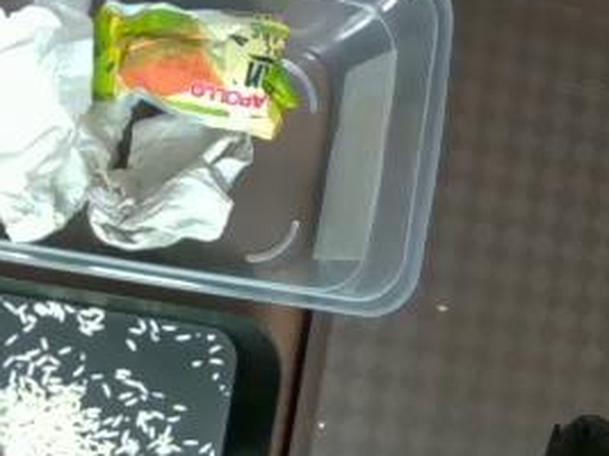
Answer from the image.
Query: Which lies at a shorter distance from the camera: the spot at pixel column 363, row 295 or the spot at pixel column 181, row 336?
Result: Should be the spot at pixel column 363, row 295.
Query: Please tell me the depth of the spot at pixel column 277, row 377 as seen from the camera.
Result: The spot at pixel column 277, row 377 sits about 34.5 centimeters away.
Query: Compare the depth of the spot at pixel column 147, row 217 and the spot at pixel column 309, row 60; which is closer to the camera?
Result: The spot at pixel column 147, row 217 is the nearer one.
